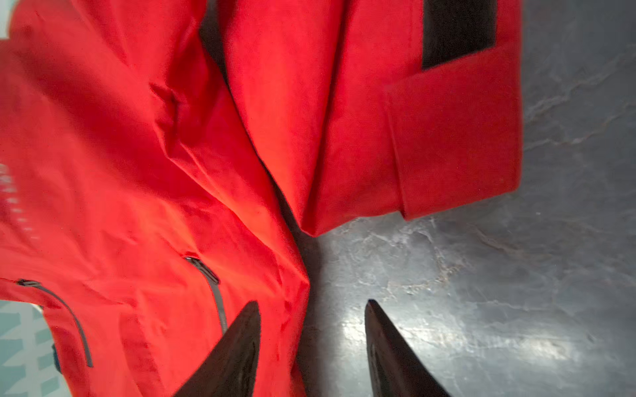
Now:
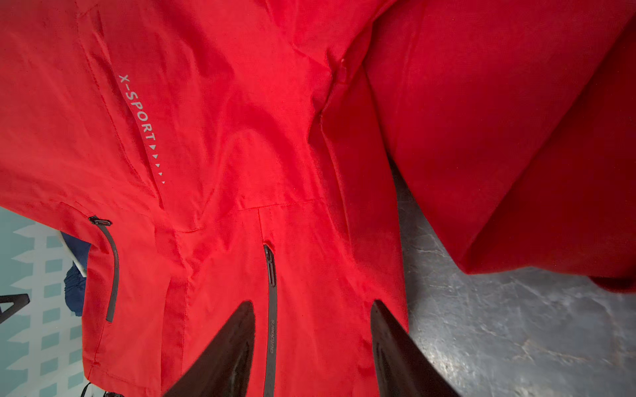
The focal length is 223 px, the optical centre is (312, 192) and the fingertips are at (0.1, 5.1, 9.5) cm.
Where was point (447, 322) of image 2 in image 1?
[337, 285]
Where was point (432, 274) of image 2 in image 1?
[319, 246]
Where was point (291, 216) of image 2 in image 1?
[196, 225]
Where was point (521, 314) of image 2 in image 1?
[380, 261]
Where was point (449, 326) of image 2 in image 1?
[339, 288]
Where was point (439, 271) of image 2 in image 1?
[323, 242]
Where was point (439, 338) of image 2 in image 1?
[336, 301]
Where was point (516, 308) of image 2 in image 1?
[377, 257]
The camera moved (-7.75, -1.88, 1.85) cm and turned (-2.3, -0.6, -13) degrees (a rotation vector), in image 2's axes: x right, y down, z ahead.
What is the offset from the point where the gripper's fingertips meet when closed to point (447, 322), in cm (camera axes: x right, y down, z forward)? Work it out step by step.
Same point in image 1: (337, 285)
Lens distortion: small
Corrected for the turn = (337, 285) rotated by (2.3, 0.6, 13) degrees = (319, 278)
Parallax in x = 319 − 447 = -128 px
Pixels from centre = 319 − 312 = 7 px
Depth = (focal length × move right − pixels from centre × move ahead) / parallax = (223 × (-7.75) − 7 × 1.85) / (-128) = (-1728.25 − 12.95) / (-128) = -1741.2 / (-128) = 13.6 cm
Right of the camera ≈ 8.3 cm
Down from the camera ≈ 7.4 cm
From the fingertips = (right, down, depth) − fingertips = (8.3, 7.4, 13.6) − (0.1, 5.1, 9.5) = (8.2, 2.3, 4.1) cm
Between the fingers? no
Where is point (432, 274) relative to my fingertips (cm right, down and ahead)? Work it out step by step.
Same point in image 1: (319, 246)
Lens distortion: small
Corrected for the turn = (319, 246) rotated by (2.3, 0.6, 13) degrees = (310, 237)
Parallax in x = 310 − 432 = -122 px
Pixels from centre = 310 − 312 = -2 px
Depth = (focal length × move right − pixels from centre × move ahead) / parallax = (223 × (-7.75) − (-2) × 1.85) / (-122) = (-1728.25 − (-3.7)) / (-122) = -1724.55 / (-122) = 14.1 cm
Right of the camera ≈ 7.5 cm
Down from the camera ≈ 4.9 cm
From the fingertips = (right, down, depth) − fingertips = (7.5, 4.9, 14.1) − (0.1, 5.1, 9.5) = (7.4, -0.2, 4.6) cm
Between the fingers? no
